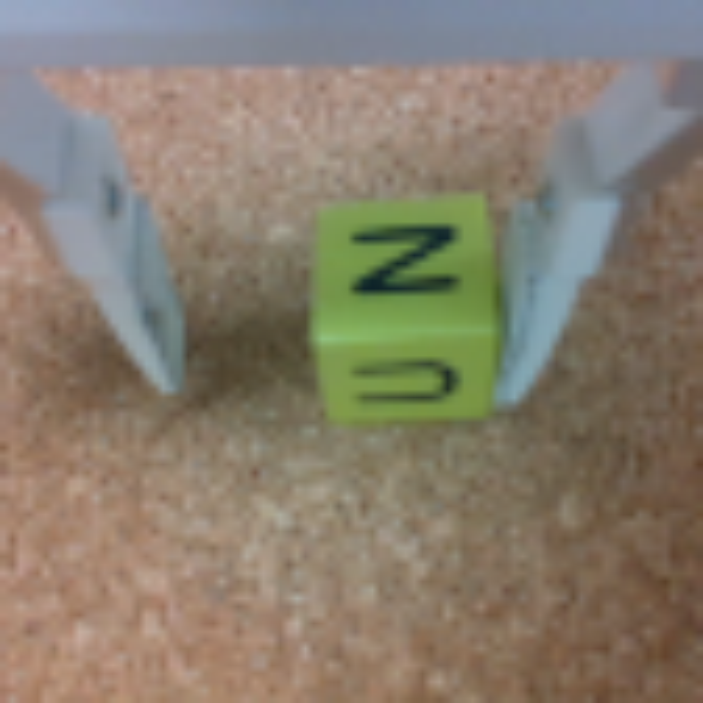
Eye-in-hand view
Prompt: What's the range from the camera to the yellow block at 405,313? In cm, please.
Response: 16.9

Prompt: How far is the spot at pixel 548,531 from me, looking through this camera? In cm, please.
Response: 17.1

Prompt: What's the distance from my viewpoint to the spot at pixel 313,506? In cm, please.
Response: 17.7

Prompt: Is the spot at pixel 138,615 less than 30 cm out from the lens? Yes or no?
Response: yes

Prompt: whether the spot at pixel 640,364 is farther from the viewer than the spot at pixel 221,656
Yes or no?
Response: yes

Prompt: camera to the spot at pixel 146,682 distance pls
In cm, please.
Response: 16.2

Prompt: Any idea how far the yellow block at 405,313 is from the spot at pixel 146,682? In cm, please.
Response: 8.3

